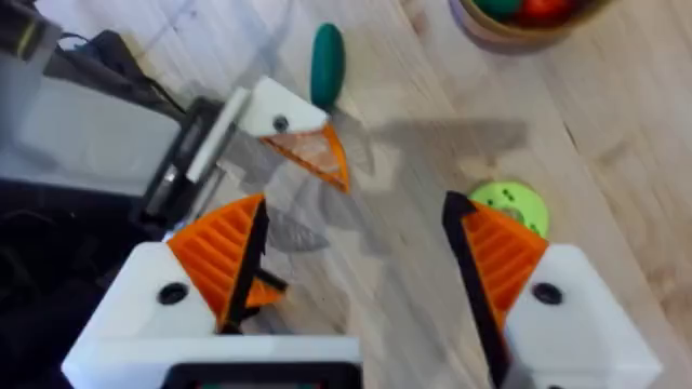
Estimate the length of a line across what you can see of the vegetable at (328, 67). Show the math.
Physical size ~ 3.5 cm
Opposite edges: (310, 67), (344, 67)
Size in the image = 344 - 310 = 34 px
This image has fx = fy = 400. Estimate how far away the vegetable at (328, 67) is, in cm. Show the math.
Distance from the camera = focal length * physical size / size in the image = 400 * 3.5 / 34 = 41.2 cm
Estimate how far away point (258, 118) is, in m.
0.27
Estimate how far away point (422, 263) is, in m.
0.46
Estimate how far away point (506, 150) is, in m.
0.43
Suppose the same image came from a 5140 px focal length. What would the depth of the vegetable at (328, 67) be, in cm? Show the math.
Distance from the camera = focal length * physical size / size in the image = 5140 * 3.5 / 34 = 529.1 cm
